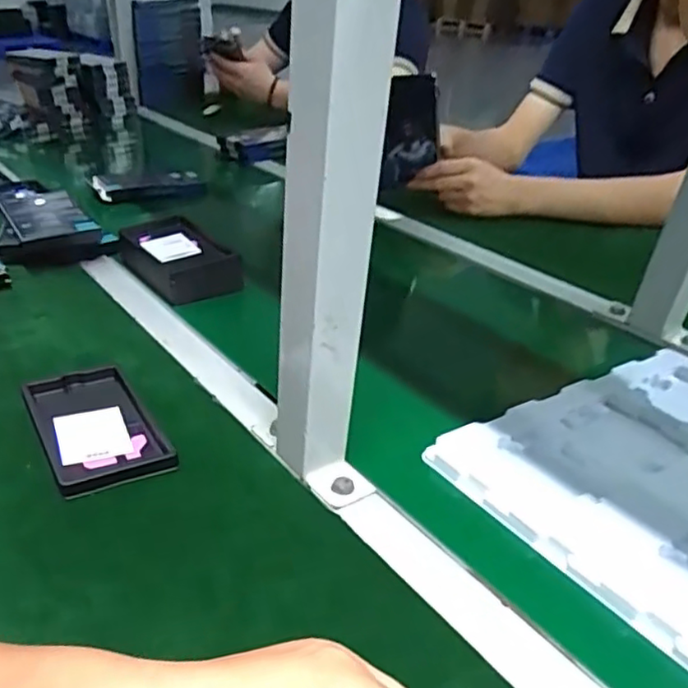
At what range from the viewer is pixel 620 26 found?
1.255 metres

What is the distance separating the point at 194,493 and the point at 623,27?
3.760 ft

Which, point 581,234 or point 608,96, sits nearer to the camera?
point 581,234

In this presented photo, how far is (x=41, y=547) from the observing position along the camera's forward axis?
1.254 ft

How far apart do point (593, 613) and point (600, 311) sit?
448 mm

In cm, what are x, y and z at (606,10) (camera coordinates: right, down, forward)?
(41.0, -52.0, 126.4)

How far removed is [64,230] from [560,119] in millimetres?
977

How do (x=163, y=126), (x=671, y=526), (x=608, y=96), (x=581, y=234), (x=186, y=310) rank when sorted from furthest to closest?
(x=163, y=126), (x=608, y=96), (x=581, y=234), (x=186, y=310), (x=671, y=526)

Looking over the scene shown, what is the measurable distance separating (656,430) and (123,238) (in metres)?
0.628

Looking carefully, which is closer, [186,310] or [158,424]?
[158,424]

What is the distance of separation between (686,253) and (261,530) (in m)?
0.542

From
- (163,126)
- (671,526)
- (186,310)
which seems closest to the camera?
(671,526)

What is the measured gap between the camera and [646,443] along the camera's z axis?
0.558 metres

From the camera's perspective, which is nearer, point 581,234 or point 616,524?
point 616,524

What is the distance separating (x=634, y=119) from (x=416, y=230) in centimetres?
49.2

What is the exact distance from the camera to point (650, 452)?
1.786ft

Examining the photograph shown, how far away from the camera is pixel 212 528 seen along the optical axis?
42.1 cm

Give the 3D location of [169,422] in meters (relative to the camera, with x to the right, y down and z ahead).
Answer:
(-0.153, 0.071, 0.528)

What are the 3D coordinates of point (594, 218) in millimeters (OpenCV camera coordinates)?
(359, -166, 1075)

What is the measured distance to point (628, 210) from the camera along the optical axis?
106.0 cm

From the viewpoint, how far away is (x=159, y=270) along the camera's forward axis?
76.5cm

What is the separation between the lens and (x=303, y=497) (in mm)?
453

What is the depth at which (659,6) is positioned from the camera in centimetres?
119.0
